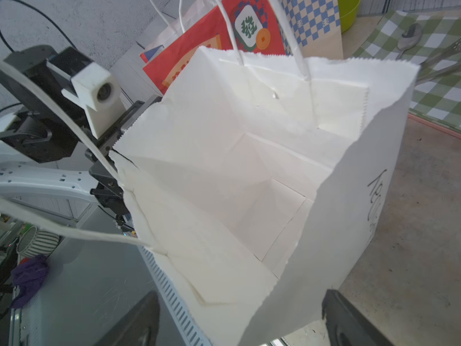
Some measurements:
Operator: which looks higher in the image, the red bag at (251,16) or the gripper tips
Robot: the red bag at (251,16)
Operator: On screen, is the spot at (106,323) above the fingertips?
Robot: no
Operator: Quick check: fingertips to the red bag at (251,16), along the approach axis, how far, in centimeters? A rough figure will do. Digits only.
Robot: 29
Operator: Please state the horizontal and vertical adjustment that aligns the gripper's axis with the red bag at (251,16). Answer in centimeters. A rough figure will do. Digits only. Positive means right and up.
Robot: (1, 17)
